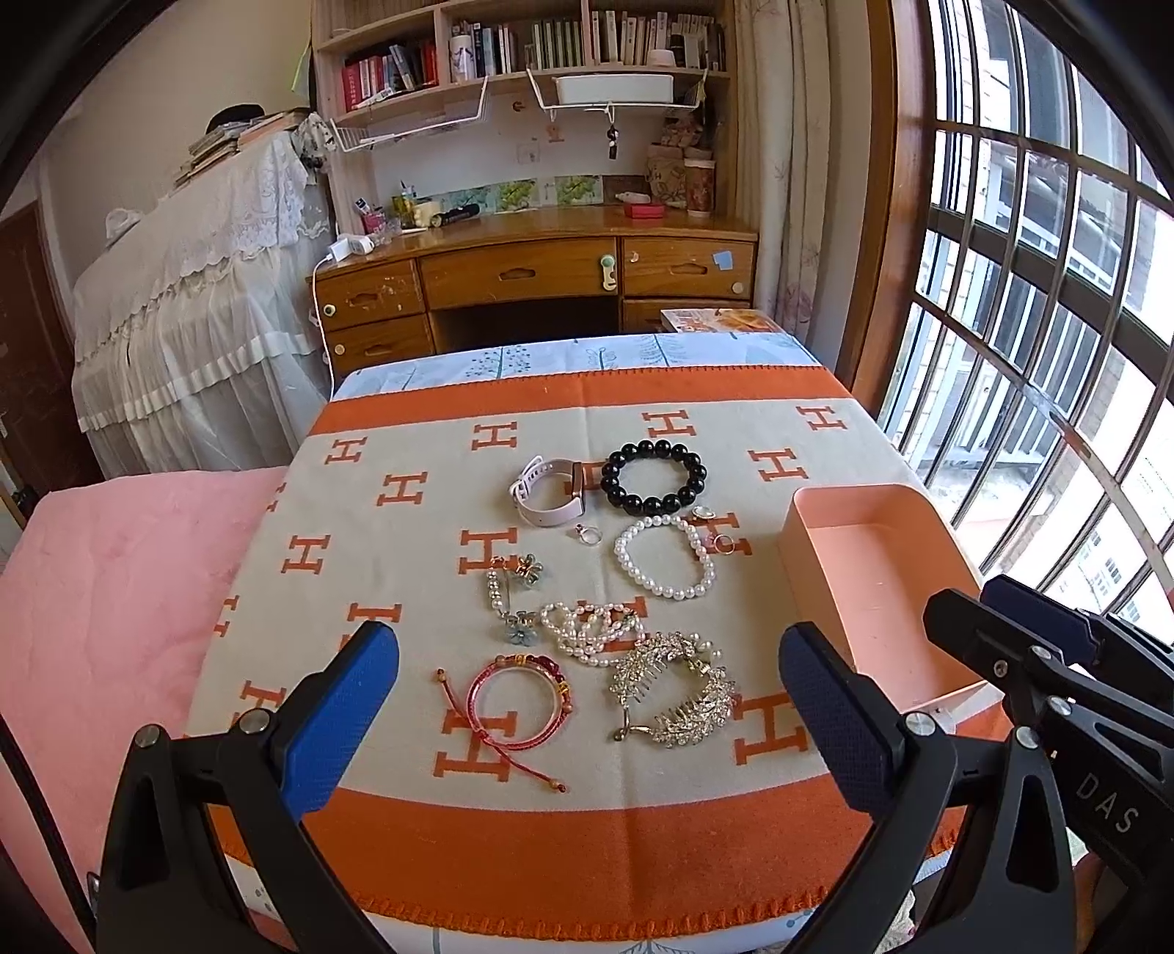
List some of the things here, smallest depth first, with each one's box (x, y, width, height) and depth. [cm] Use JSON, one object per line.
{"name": "red string bracelet", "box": [436, 654, 137, 139], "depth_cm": 26.5}
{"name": "white pearl bracelet", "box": [538, 602, 106, 65], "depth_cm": 28.2}
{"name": "pink plastic tray", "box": [780, 484, 201, 228], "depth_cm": 30.0}
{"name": "black bead bracelet", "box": [599, 440, 108, 77], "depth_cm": 35.1}
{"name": "book", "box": [660, 308, 121, 24], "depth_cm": 88.2}
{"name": "wooden desk", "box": [317, 206, 440, 168], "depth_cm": 102.8}

